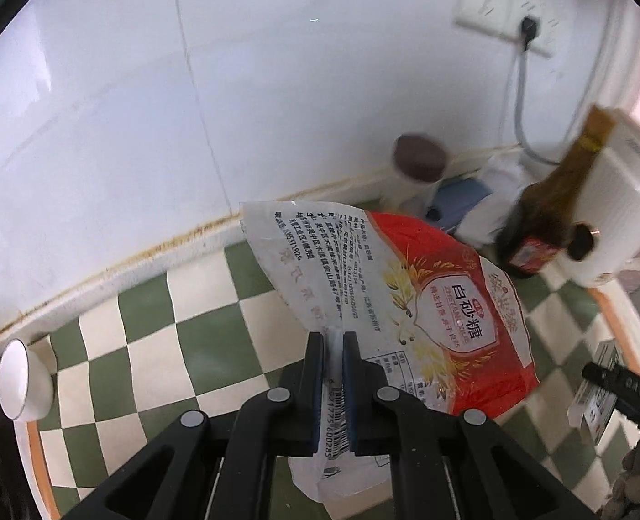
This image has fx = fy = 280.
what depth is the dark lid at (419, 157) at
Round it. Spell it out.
ten inches
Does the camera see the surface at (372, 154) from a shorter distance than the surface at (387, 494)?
no
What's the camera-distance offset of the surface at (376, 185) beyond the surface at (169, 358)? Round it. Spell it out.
three inches
